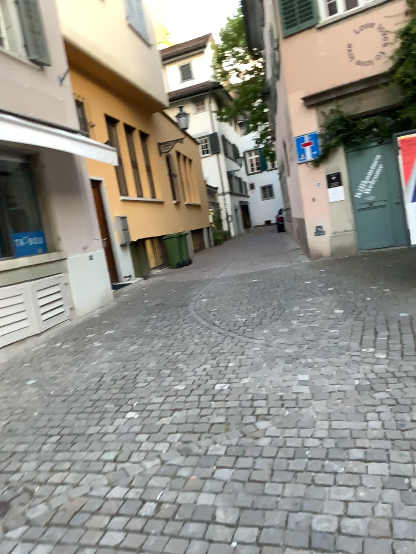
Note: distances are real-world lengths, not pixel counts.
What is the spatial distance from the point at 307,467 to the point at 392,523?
0.54 meters

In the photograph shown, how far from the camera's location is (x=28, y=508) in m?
2.38

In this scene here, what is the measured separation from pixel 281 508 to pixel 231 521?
24 cm

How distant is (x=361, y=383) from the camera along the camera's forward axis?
3338 mm

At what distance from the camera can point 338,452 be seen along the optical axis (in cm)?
250

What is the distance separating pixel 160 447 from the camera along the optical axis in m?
2.80

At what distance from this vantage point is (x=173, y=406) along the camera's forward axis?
11.0ft

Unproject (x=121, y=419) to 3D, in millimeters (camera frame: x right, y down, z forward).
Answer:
(-609, 1059, 3260)

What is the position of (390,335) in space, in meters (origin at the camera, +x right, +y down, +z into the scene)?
(1.71, 0.60, 4.28)

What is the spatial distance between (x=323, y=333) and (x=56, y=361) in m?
2.78

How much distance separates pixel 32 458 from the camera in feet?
9.42

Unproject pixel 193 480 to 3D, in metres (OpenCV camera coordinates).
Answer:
(-0.07, 1.10, 2.41)

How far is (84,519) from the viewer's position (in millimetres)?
2205

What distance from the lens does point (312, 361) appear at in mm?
3941

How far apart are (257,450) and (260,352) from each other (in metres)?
1.77

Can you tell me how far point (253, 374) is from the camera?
3814 millimetres
